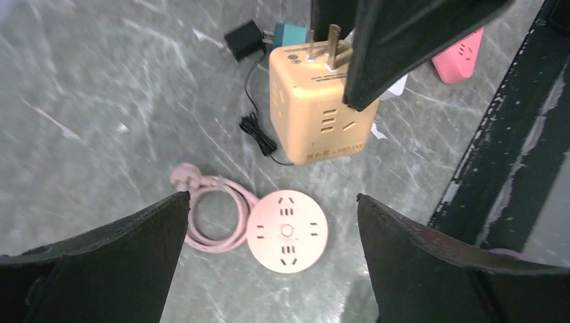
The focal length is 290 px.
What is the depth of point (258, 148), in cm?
40.7
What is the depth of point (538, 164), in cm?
39.0
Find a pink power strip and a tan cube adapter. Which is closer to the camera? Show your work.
Pink power strip: pixel (454, 60), depth ≈ 37.9 cm
Tan cube adapter: pixel (321, 128), depth ≈ 17.0 cm
Depths: 17.0 < 37.9
Answer: tan cube adapter
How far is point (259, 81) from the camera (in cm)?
42.3
